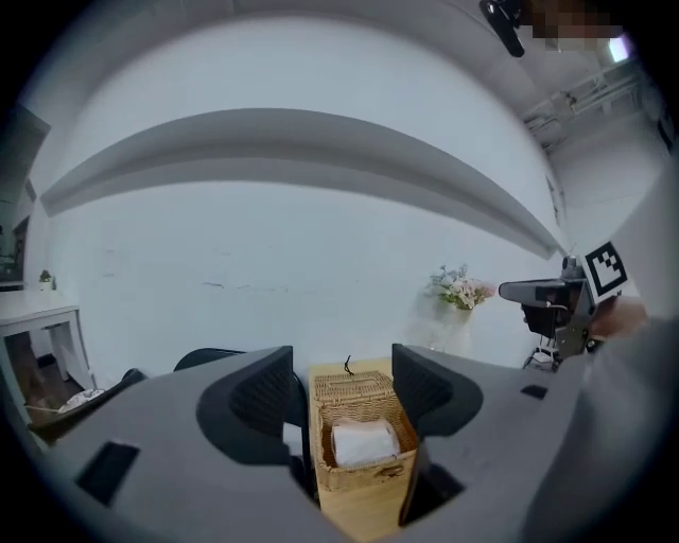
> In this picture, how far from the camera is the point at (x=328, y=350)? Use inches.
19.4 in.
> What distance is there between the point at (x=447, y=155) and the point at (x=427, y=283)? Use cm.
47.7 cm.
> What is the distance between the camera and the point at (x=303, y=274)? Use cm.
48.2 cm.
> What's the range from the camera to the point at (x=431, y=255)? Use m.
0.581 m.
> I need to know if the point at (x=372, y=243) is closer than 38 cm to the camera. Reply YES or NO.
NO.
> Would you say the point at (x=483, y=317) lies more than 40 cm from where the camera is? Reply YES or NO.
YES.
